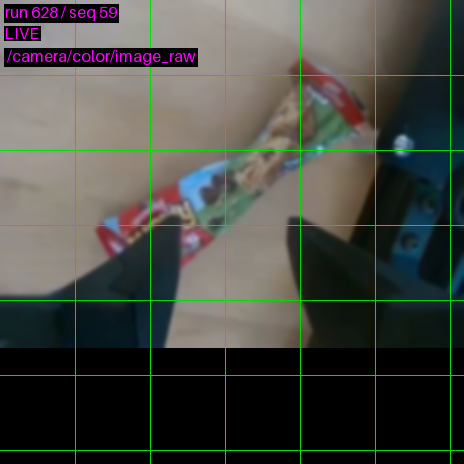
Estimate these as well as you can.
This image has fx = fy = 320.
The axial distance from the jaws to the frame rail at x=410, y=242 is 2 centimetres.
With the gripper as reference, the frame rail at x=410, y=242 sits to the right.
